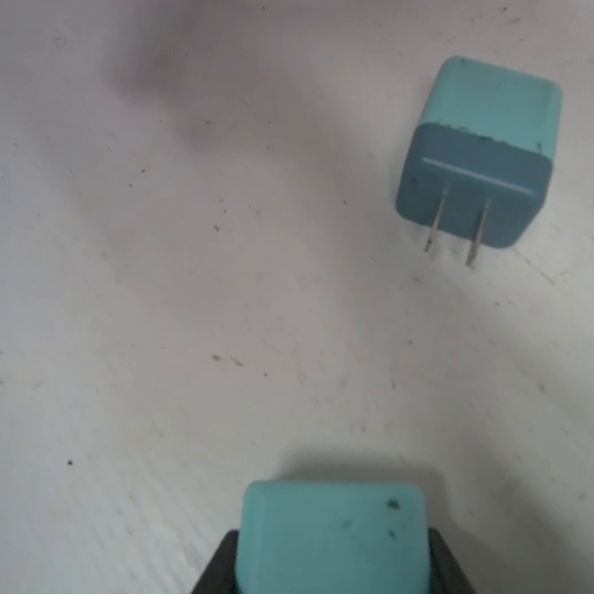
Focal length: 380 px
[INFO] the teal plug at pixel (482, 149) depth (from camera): 10.8 centimetres
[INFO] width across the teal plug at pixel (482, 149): 4.0 centimetres
